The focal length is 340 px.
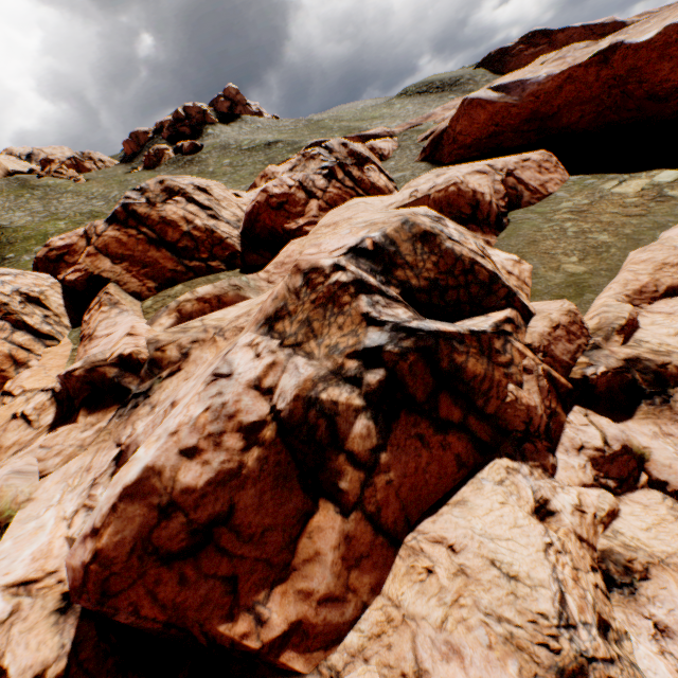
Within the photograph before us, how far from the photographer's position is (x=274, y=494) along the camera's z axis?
775cm

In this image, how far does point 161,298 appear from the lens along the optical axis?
2541 cm

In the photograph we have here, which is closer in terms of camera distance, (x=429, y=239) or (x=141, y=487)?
(x=141, y=487)

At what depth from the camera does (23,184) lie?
5722 centimetres

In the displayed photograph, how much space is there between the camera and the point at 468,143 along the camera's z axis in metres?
34.5

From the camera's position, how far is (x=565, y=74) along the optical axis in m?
28.2

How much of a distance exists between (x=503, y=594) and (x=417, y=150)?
46.0 metres

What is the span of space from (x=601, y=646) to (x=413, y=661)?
10.2ft

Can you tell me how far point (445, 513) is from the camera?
7676 mm

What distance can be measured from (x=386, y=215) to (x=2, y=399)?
914 inches

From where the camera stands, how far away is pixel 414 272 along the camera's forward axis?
431 inches

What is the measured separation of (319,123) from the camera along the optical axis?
67.8m

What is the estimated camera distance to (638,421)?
9930 millimetres

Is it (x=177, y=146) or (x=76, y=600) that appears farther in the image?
(x=177, y=146)

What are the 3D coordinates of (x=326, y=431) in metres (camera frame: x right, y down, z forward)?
(-0.29, 2.20, 8.03)

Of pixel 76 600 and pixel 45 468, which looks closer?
pixel 76 600

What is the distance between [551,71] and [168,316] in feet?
122

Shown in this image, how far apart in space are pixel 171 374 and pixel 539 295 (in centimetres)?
1763

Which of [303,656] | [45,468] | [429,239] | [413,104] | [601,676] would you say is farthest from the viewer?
[413,104]

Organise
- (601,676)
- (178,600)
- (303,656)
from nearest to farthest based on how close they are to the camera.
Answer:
(601,676) → (303,656) → (178,600)

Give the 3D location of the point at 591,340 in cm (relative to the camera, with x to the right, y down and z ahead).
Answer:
(858, 5, 1152)

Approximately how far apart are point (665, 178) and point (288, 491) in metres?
30.8

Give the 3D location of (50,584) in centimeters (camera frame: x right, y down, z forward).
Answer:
(-762, 648, 895)
